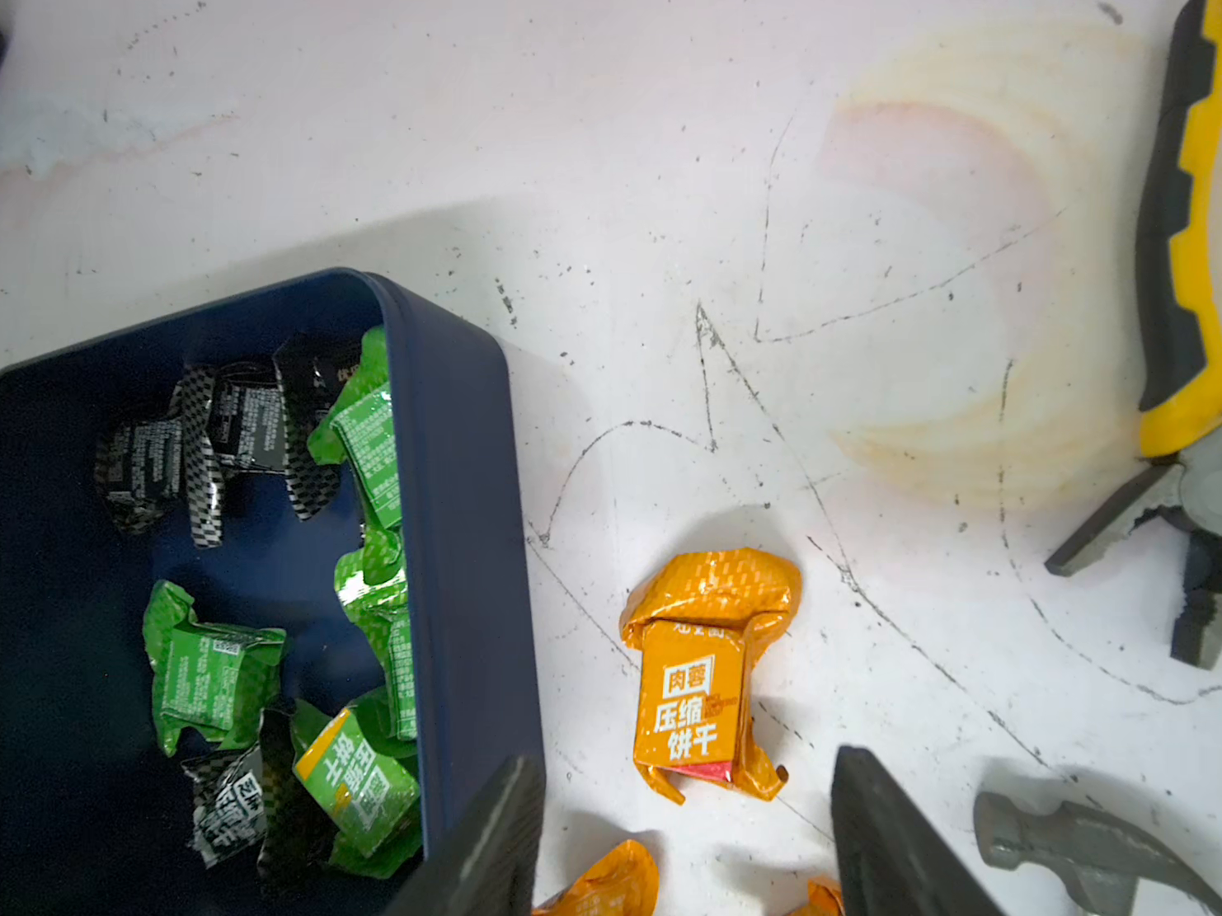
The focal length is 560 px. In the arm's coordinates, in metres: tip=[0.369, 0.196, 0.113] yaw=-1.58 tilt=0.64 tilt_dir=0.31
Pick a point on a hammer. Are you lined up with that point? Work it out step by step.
Hammer: pixel (1098, 853)
Where the gripper would land, going straight down: (742, 683)
Error right in the image ≈ 0.094 m
Error up in the image ≈ -0.036 m
Image right, in the arm's axes = (cos(yaw), sin(yaw)) = (cos(-1.58), sin(-1.58)) = (-0.009, -1.000)
Image up, in the arm's axes = (-sin(yaw), cos(yaw)) = (1.000, -0.009)
Move = error right · image right + error up · image up = 0.094 · (-0.009, -1.000) + (-0.036) · (1.000, -0.009) = (-0.037, -0.094) m
Target = tip + move = (0.369, 0.196) + (-0.037, -0.094) = (0.332, 0.102) m
Length of the move = √((-0.037)² + (-0.094)²) = 0.101 m
Lined up (within 0.02 m)? 0.101 ≥ 0.02, so no
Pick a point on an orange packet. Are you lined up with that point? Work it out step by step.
Orange packet: pixel (714, 609)
Where the gripper would land, going straight down: (742, 683)
Error right in the image ≈ -0.009 m
Error up in the image ≈ 0.020 m
Image right, in the arm's axes = (cos(yaw), sin(yaw)) = (cos(-1.58), sin(-1.58)) = (-0.009, -1.000)
Image up, in the arm's axes = (-sin(yaw), cos(yaw)) = (1.000, -0.009)
Move = error right · image right + error up · image up = -0.009 · (-0.009, -1.000) + 0.020 · (1.000, -0.009) = (0.020, 0.009) m
Target = tip + move = (0.369, 0.196) + (0.020, 0.009) = (0.389, 0.205) m
Length of the move = √(0.020² + 0.009²) = 0.022 m
Lined up (within 0.02 m)? 0.022 ≥ 0.02, so no
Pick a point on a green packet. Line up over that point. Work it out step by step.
Green packet: pixel (356, 768)
Where the gripper would land, going straight down: (742, 683)
Error right in the image ≈ -0.138 m
Error up in the image ≈ -0.034 m
Image right, in the arm's axes = (cos(yaw), sin(yaw)) = (cos(-1.58), sin(-1.58)) = (-0.009, -1.000)
Image up, in the arm's axes = (-sin(yaw), cos(yaw)) = (1.000, -0.009)
Move = error right · image right + error up · image up = -0.138 · (-0.009, -1.000) + (-0.034) · (1.000, -0.009) = (-0.033, 0.138) m
Target = tip + move = (0.369, 0.196) + (-0.033, 0.138) = (0.336, 0.334) m
Length of the move = √((-0.033)² + 0.138²) = 0.142 m
Lined up before moving (within 0.02 m)? 0.142 ≥ 0.02, so no
